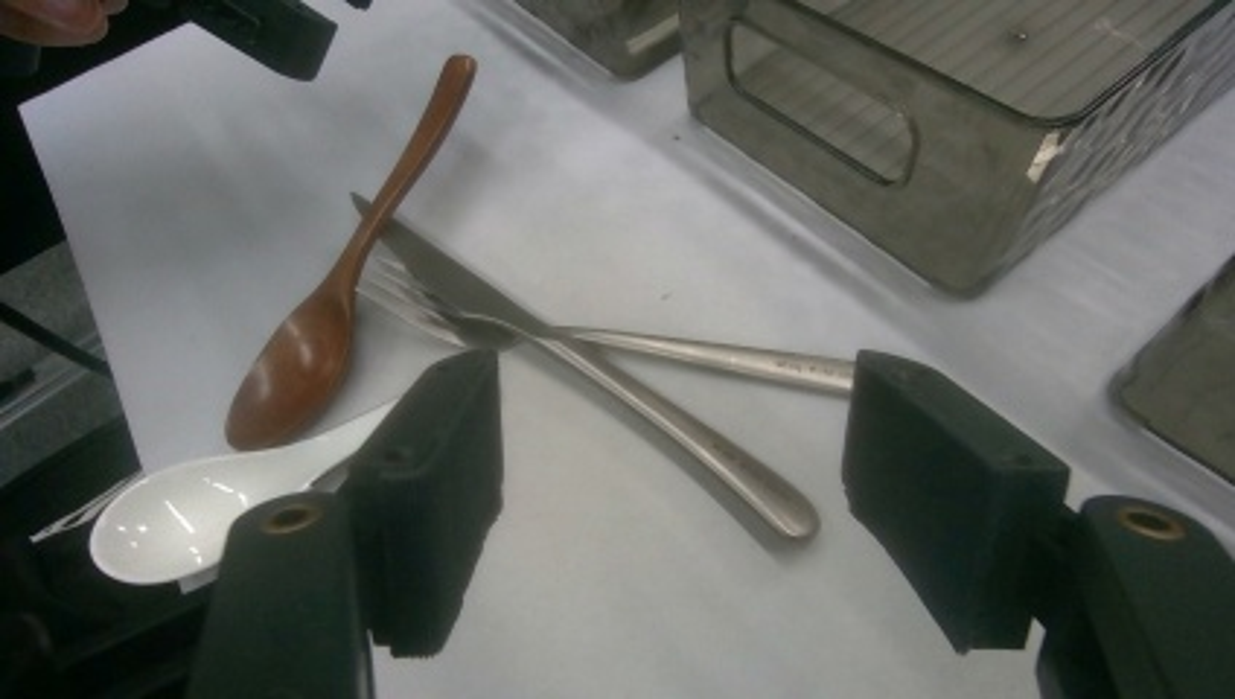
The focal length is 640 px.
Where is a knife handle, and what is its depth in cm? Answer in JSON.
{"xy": [764, 490], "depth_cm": 18.9}
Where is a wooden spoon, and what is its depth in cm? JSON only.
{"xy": [292, 380], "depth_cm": 22.9}
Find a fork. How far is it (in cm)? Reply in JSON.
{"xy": [811, 371], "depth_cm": 21.1}
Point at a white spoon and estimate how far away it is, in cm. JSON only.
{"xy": [161, 528], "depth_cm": 20.5}
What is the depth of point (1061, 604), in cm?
6.5
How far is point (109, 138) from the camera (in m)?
0.360
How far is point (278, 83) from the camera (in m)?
0.360
